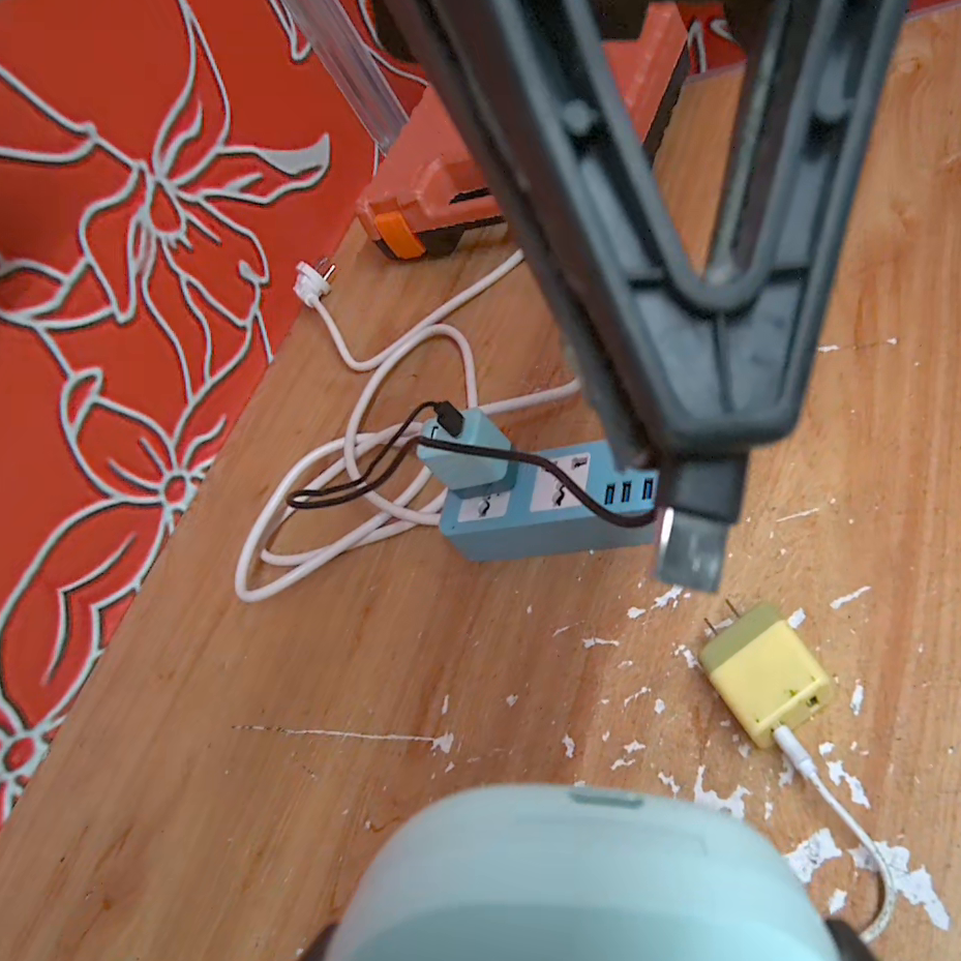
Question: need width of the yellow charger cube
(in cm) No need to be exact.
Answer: 4 cm

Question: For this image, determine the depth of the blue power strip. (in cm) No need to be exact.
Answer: 39 cm

